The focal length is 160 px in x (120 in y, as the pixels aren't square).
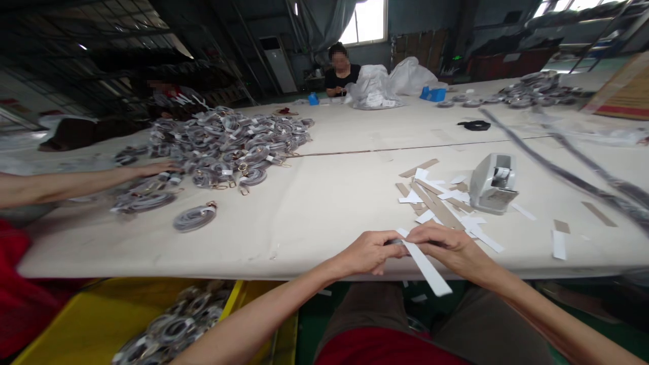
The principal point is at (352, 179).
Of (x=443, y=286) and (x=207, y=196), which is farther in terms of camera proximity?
(x=207, y=196)

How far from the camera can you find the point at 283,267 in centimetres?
36.8

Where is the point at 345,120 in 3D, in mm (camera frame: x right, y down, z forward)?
(-45, -512, 1062)

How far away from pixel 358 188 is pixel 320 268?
325mm

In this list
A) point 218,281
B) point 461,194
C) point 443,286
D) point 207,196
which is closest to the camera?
point 443,286

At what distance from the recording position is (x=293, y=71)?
5299 millimetres

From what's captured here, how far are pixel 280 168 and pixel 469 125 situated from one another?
916 millimetres

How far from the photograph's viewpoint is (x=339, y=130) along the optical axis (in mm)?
931

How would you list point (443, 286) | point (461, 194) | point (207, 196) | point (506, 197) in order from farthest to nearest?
point (207, 196), point (461, 194), point (506, 197), point (443, 286)

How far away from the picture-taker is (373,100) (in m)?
1.14

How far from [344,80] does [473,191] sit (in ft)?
6.72

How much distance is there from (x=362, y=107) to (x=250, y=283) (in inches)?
55.59

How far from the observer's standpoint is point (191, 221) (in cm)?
46.6

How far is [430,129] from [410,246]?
0.79m

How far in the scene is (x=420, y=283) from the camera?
0.90m

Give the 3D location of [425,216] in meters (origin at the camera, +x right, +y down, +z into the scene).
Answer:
(0.186, 0.127, 0.421)

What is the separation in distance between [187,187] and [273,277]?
599 millimetres

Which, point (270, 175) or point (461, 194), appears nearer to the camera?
point (461, 194)

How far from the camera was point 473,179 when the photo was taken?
1.620ft

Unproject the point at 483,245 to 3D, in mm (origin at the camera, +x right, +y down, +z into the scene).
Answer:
(281, 189, 351)

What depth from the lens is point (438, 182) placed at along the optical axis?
1.689 feet

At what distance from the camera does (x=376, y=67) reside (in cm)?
110.1

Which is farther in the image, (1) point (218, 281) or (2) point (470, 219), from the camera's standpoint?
(1) point (218, 281)
